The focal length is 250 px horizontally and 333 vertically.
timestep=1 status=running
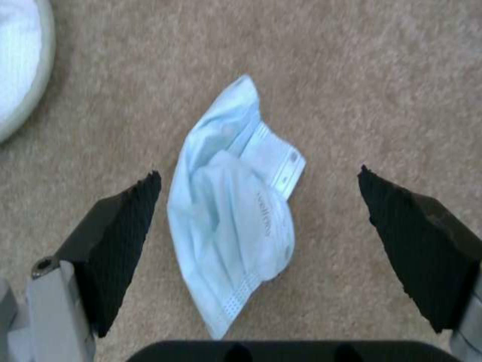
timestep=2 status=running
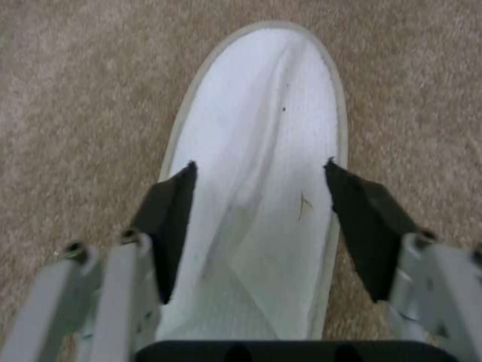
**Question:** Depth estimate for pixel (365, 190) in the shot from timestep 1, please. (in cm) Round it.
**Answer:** 12 cm from the camera.

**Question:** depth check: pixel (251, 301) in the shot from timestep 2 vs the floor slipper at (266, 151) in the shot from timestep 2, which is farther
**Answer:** The floor slipper at (266, 151) in the shot from timestep 2.

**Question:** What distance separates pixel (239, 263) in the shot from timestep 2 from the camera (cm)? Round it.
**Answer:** Approximately 13 cm.

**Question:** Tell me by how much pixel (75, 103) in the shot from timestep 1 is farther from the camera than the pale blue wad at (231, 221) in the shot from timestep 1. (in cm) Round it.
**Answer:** I'd say 3 cm.

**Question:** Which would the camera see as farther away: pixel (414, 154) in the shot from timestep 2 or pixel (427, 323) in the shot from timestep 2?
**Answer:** Probably pixel (414, 154) in the shot from timestep 2.

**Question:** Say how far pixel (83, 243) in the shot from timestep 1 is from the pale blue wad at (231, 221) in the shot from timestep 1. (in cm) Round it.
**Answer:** Around 11 cm.

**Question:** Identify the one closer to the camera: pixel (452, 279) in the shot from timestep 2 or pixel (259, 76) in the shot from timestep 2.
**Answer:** Pixel (452, 279) in the shot from timestep 2 is the nearer one.

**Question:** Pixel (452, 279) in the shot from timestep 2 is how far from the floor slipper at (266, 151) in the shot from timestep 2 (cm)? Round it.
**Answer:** Estimated: 10 cm.

